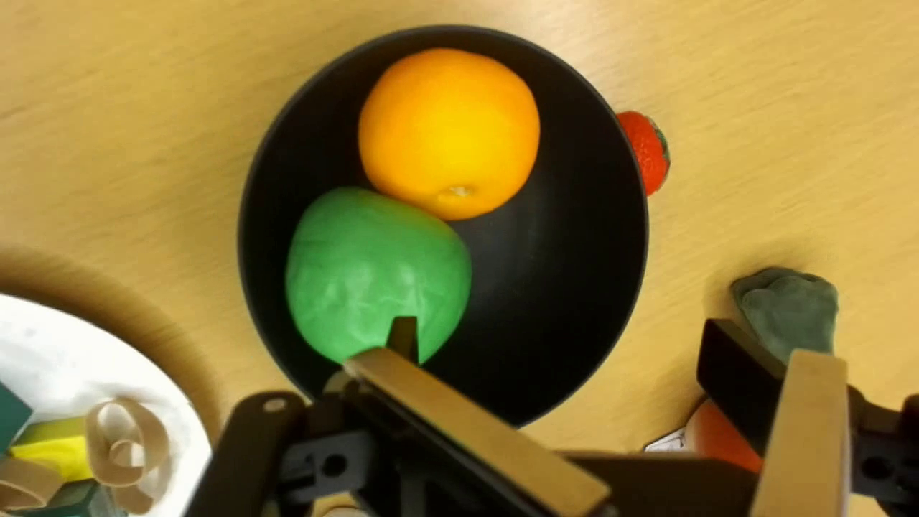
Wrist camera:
For a two-finger grasp, how wide is the orange fruit at column 448, row 126?
(A) 0.071 metres
(B) 0.047 metres
-> (A) 0.071 metres
How far off is the green ball from whoever took this picture?
(A) 0.740 metres
(B) 0.387 metres
(C) 0.202 metres
(D) 1.415 metres
-> (C) 0.202 metres
Which has the lower depth value, the orange fruit at column 448, row 126 or the black bowl?
(A) the orange fruit
(B) the black bowl
-> (A) the orange fruit
